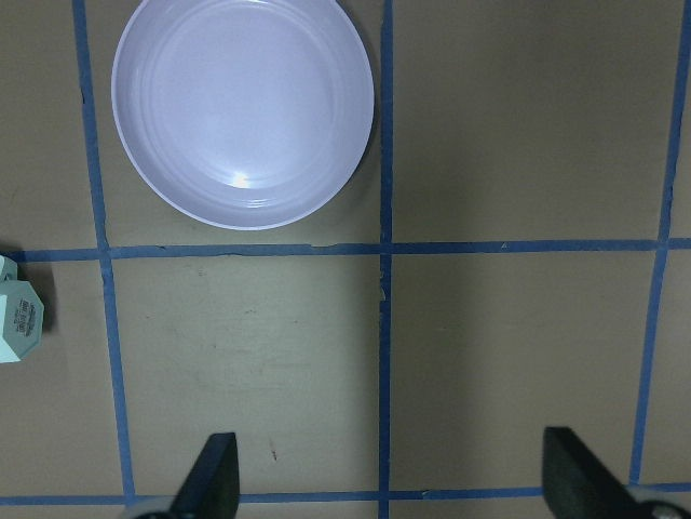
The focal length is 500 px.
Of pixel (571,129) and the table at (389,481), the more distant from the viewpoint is the table at (389,481).
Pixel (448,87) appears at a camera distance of 40.8 cm.
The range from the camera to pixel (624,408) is 46.7 cm.
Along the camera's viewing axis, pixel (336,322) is 44.7 cm out.
